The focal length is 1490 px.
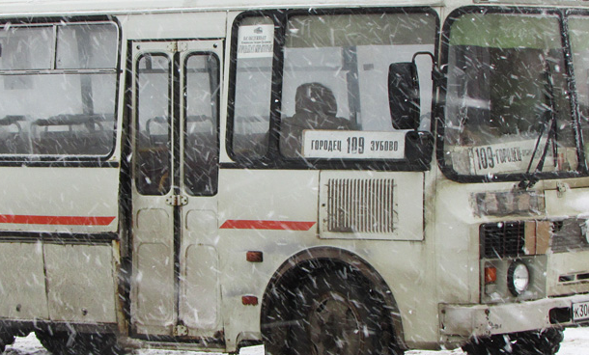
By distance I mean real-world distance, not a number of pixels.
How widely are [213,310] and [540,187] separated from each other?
2.31 m

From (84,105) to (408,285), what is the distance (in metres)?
2.75

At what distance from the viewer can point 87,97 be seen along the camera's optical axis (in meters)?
10.5

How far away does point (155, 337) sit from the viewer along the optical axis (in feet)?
33.5

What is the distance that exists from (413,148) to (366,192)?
0.43 metres

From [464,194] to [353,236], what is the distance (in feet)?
2.61

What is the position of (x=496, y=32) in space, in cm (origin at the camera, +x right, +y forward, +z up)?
(128, 949, 92)

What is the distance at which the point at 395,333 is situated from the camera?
938 centimetres

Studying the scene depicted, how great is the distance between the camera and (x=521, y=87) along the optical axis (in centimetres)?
954

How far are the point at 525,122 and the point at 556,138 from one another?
28 centimetres

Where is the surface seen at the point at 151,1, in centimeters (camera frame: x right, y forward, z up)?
(-100, 1036, 124)

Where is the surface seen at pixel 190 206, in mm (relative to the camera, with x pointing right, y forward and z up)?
(-701, 10047, -200)

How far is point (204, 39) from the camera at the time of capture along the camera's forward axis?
1012cm

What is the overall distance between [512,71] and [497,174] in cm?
70

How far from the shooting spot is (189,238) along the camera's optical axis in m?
10.1

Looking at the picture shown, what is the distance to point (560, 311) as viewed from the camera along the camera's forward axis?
9.44 m

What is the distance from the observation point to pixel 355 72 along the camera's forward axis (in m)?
9.51

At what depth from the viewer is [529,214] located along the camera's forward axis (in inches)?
369
